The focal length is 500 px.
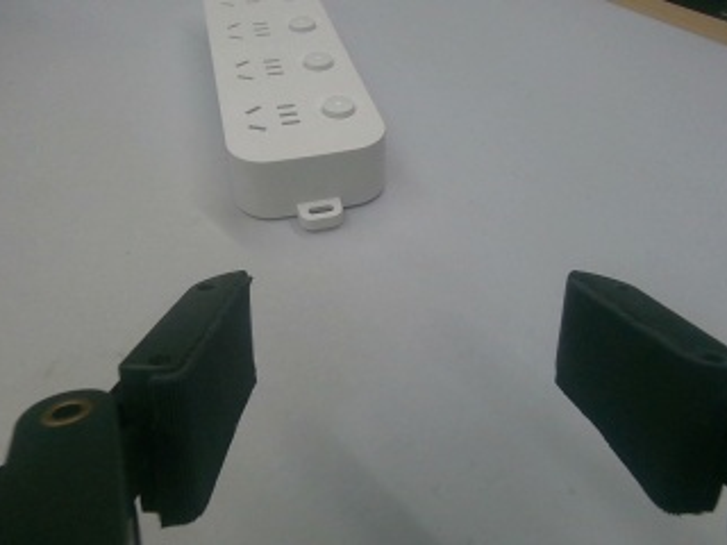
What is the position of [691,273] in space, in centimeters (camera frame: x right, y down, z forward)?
(13.7, 0.0, 20.8)

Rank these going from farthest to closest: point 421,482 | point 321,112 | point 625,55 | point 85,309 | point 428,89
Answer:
point 625,55
point 428,89
point 321,112
point 85,309
point 421,482

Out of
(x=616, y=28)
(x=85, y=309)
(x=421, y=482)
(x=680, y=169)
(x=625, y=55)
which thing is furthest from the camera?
(x=616, y=28)

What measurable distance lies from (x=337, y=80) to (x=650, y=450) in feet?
0.662

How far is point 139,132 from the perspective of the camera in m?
0.250

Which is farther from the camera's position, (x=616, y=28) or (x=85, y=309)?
(x=616, y=28)

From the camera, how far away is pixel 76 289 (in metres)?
0.186

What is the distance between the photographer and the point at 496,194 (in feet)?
0.766

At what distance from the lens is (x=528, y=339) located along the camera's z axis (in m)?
0.182

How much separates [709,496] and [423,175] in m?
0.186

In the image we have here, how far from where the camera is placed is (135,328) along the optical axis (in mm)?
176

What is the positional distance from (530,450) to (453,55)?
254mm

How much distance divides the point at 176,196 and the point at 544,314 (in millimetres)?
165

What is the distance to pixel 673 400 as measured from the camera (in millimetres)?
73

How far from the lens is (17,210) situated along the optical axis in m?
0.211

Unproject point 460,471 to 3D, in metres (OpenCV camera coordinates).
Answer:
(0.029, 0.060, 0.151)

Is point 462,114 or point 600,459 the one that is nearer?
point 600,459

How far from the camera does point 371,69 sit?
0.302 meters

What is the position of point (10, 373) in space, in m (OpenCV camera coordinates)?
(-0.119, 0.034, 0.162)

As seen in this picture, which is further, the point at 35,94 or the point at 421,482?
the point at 35,94

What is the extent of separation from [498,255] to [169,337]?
0.525 ft

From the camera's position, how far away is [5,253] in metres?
0.195

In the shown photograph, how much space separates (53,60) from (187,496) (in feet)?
1.051
